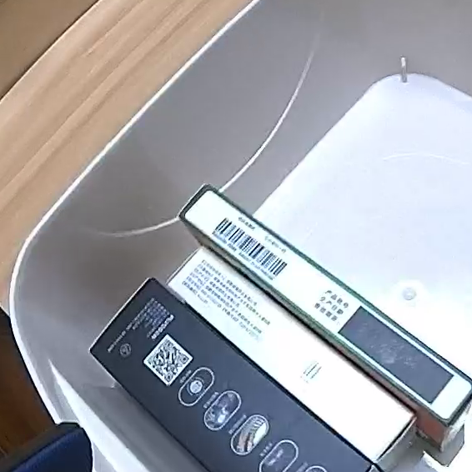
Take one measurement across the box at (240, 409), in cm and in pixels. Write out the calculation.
Physical span ≈ 4.2 cm
Opposite edges: (198, 459), (268, 377)
Apparent span = √((268 − 198)² + (459 − 377)²) = 108 px
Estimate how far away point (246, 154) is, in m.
0.32
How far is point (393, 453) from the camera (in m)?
0.24
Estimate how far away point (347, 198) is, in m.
0.34
